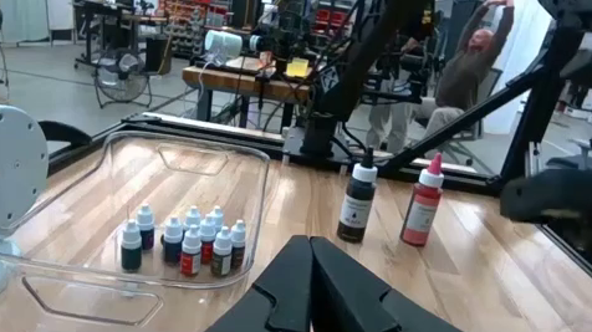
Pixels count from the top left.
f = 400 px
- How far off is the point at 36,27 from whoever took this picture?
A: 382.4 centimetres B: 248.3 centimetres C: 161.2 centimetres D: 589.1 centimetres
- A
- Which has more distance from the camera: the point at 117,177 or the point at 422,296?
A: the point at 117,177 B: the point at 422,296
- A
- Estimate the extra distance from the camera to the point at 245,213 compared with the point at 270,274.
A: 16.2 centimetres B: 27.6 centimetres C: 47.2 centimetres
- C
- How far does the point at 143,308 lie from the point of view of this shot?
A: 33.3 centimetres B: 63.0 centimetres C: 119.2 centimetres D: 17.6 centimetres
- A
